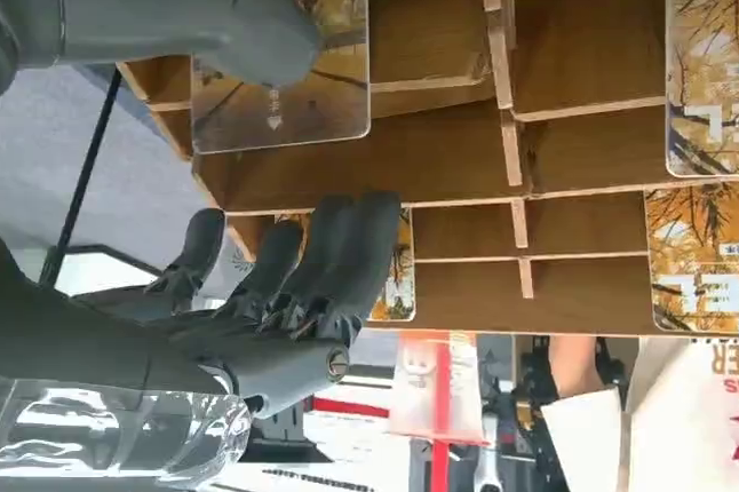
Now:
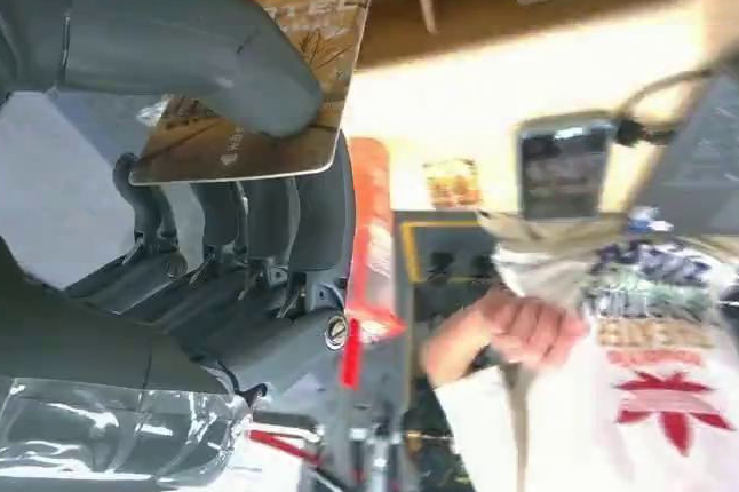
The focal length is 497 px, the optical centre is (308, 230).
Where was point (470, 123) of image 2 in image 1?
hidden
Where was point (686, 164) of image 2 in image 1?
out of view
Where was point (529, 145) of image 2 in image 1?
hidden
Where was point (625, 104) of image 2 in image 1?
out of view
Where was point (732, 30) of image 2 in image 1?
out of view
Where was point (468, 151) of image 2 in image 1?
hidden
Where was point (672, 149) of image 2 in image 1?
out of view
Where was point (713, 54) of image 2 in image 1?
out of view
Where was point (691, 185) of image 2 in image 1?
out of view
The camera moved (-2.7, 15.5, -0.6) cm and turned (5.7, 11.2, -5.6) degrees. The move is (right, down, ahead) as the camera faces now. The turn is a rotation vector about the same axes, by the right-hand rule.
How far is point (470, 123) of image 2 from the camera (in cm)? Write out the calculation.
In image 1: hidden, so can't triangulate
Depth by eye ≈ 46.2 cm
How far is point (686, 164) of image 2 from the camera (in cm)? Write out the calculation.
In image 1: out of view, so can't triangulate
Depth by eye ≈ 45.1 cm
